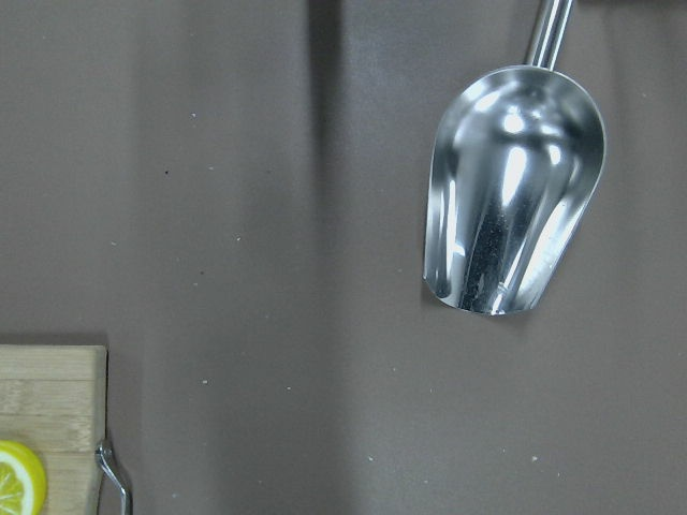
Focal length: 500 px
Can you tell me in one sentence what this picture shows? A shiny metal scoop lies on a plain grey-brown surface, with the corner of a wooden board holding a yellow lemon-like item and the end of a thin metal utensil at the lower left.
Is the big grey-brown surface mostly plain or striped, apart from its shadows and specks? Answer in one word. Plain
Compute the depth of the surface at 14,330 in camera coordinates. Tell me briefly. The surface at 14,330 has a depth from the camera of 33.7 centimetres.
